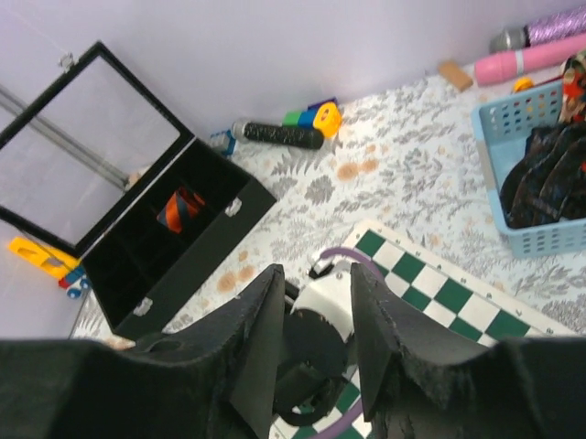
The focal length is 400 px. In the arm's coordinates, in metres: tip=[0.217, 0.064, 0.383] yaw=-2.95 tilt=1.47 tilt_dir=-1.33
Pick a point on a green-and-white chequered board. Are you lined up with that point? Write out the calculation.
Green-and-white chequered board: at (453, 297)
Where the gripper would land, going straight down: (469, 412)
Gap right in the picture: about 0.007 m (measured parallel to the ground, though from here the point appears left of the landing spot)
Gap up in the picture: about 0.135 m
Picture right, in the arm's axes = (cos(yaw), sin(yaw)) = (cos(-2.95), sin(-2.95)) = (-0.982, -0.190)
Picture up, in the arm's axes = (-sin(yaw), cos(yaw)) = (0.190, -0.982)
Move = gap right * picture right + gap up * picture up = 0.007 * (-0.982, -0.190) + 0.135 * (0.190, -0.982) = (0.019, -0.134) m
Goal = tip + move = (0.217, 0.064) + (0.019, -0.134) = (0.236, -0.070) m
Distance to move = sqrt(0.019^2 + (-0.134)^2) = 0.135 m
Lined up (within 0.02 m)? 0.135 >= 0.02, so no
